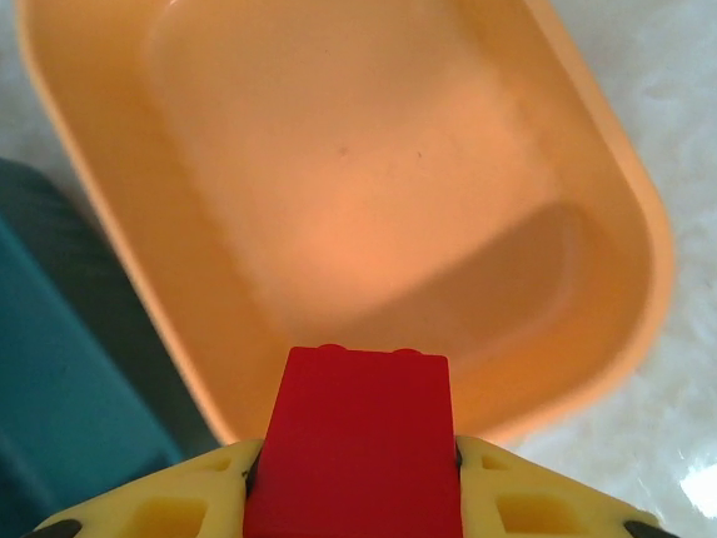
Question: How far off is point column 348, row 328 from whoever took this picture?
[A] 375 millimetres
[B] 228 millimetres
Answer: [B]

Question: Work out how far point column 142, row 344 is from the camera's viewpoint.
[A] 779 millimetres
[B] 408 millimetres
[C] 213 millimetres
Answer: [C]

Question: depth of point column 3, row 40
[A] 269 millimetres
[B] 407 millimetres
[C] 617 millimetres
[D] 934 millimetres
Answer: [A]

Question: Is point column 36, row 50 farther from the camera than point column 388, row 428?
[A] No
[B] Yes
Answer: [B]

